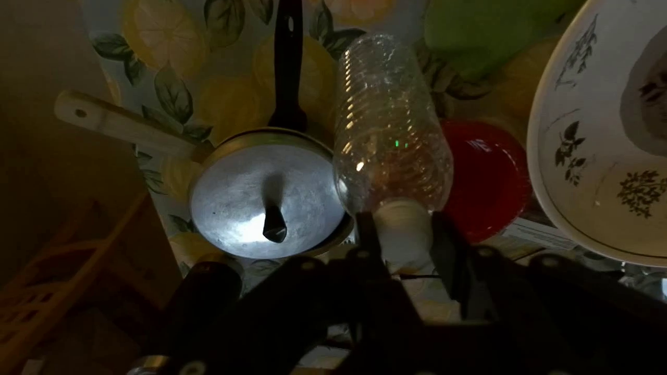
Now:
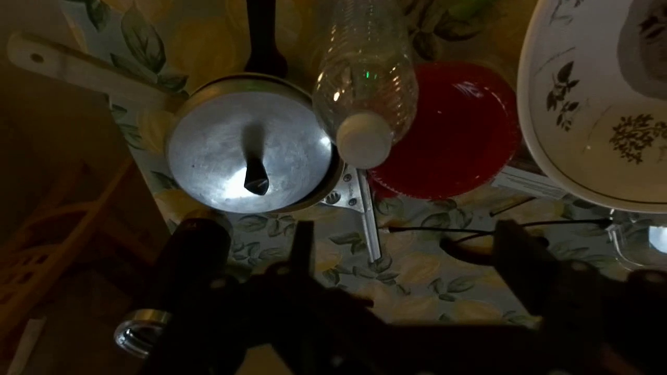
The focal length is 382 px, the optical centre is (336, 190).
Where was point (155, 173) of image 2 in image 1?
[172, 217]
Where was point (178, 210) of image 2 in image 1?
[192, 253]
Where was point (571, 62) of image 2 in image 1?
[576, 122]
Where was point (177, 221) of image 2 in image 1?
[190, 263]
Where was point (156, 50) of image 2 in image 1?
[185, 103]
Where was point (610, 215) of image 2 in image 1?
[622, 267]
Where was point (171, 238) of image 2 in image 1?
[184, 281]
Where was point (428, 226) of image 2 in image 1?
[439, 275]
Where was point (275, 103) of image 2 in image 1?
[296, 156]
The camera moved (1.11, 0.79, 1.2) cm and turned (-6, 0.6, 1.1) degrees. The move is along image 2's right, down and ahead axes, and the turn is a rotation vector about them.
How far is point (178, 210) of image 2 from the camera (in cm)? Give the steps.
Match in image 1: (192, 253)
Lens distortion: small
With the camera's turn undone = (192, 253) rotated by (6, -0.6, -1.1) degrees = (190, 215)
Parallax in x = 190 - 178 = 12 px
Pixels from centre = 190 - 336 = -146 px
Depth = (focal length * move right - pixels from centre * move ahead) / parallax = (382 * 1.11 - (-146) * 1.2) / 12 = (424.02 - (-175.2)) / 12 = 599.22 / 12 = 49.9 cm
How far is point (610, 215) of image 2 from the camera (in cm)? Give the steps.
Match in image 1: (622, 267)
Lens distortion: small
With the camera's turn undone = (622, 267) rotated by (6, -0.6, -1.1) degrees = (613, 220)
Parallax in y = 220 - 215 = 5 px, too small to triangulate
Estimated depth ≈ 45.8 cm
